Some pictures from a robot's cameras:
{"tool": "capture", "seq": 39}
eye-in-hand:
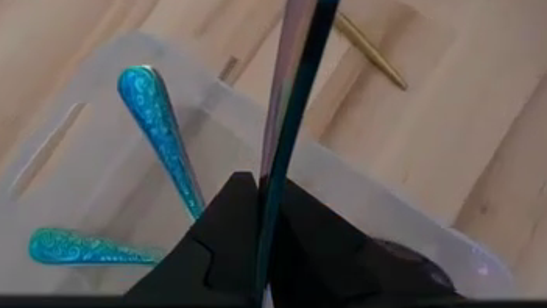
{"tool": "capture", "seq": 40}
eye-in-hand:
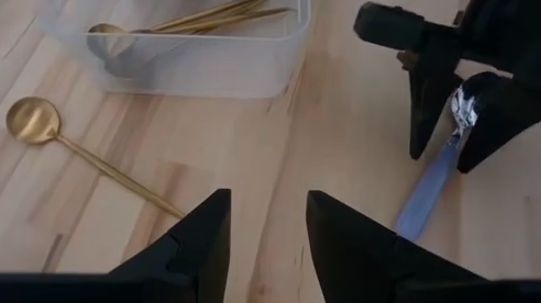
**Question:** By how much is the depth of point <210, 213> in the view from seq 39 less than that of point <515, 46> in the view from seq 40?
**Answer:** 13.1 centimetres

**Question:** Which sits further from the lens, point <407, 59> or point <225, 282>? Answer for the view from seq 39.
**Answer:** point <407, 59>

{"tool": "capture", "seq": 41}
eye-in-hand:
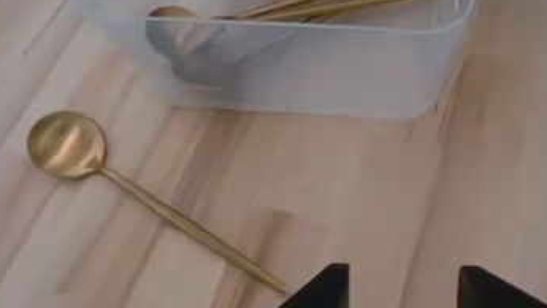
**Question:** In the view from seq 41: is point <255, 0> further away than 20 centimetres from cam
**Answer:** yes

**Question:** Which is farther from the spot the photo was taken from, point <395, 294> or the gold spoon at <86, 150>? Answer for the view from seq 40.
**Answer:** the gold spoon at <86, 150>

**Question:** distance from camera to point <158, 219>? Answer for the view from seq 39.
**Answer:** 27.9 centimetres

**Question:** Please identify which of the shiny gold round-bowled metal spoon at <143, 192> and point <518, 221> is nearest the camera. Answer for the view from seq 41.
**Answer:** point <518, 221>

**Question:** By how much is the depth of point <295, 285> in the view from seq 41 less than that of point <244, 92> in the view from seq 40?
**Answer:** 4.3 centimetres

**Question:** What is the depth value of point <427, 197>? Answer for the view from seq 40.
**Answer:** 27.4 centimetres

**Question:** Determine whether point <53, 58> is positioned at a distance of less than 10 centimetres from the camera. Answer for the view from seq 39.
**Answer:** no

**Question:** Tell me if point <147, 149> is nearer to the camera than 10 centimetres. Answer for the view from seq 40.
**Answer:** no

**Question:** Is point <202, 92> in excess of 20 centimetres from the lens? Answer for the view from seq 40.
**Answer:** yes

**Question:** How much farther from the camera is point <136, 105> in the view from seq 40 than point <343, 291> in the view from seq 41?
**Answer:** 21.2 centimetres

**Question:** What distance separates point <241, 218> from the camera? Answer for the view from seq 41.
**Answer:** 28.7 centimetres

